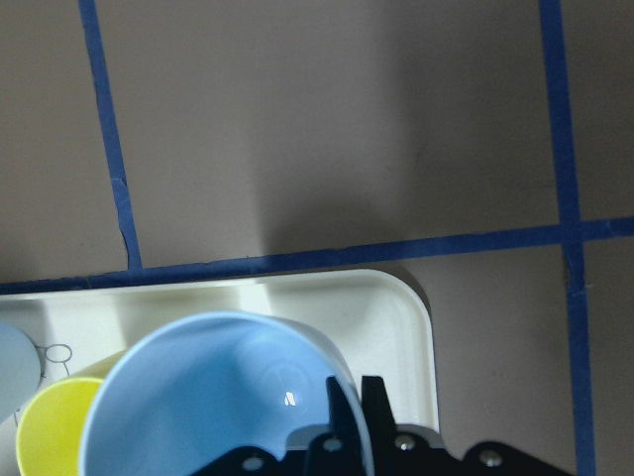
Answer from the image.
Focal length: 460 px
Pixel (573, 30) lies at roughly 8.8 inches from the camera.
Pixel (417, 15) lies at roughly 9.1 inches from the camera.
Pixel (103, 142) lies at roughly 10.4 inches from the camera.
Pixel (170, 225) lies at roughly 10.5 inches from the camera.
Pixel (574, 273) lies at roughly 9.4 inches from the camera.
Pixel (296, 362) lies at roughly 8.5 inches from the camera.
